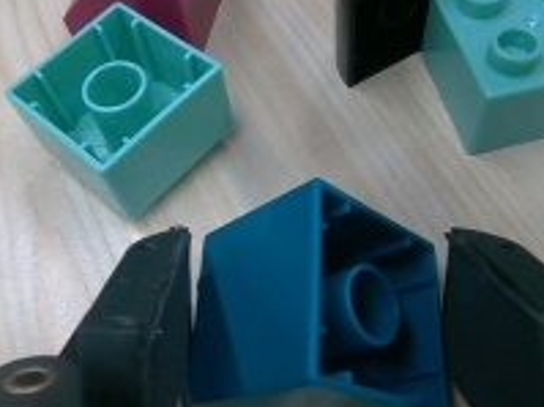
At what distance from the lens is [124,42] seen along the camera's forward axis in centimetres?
13.2

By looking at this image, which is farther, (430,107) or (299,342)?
(430,107)

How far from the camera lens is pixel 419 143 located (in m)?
0.131

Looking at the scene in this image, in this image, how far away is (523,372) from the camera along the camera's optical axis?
0.070 meters

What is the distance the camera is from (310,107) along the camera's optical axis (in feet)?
0.454

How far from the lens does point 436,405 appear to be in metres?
0.091

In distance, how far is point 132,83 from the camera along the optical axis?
0.405ft

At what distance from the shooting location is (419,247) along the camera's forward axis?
9.1cm

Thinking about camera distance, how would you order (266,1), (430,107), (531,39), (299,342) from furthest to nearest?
(266,1)
(430,107)
(531,39)
(299,342)

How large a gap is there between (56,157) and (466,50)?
0.288 feet

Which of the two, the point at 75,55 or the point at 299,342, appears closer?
the point at 299,342

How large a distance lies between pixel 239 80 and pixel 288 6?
0.027 meters

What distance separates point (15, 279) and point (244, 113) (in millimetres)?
62

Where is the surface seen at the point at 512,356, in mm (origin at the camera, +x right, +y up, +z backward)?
(30, -19, -72)

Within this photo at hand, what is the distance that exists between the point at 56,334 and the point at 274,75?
0.077m

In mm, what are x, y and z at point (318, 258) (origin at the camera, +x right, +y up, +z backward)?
(6, -7, -74)

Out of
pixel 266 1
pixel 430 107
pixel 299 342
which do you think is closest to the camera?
pixel 299 342

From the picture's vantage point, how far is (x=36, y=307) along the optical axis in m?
0.119

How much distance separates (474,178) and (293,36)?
5.8 cm

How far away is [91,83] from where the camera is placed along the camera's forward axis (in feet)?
0.394

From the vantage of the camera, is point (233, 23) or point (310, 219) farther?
point (233, 23)

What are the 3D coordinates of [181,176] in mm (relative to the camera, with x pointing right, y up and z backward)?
(-20, 6, -132)

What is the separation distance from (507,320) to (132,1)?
0.337ft
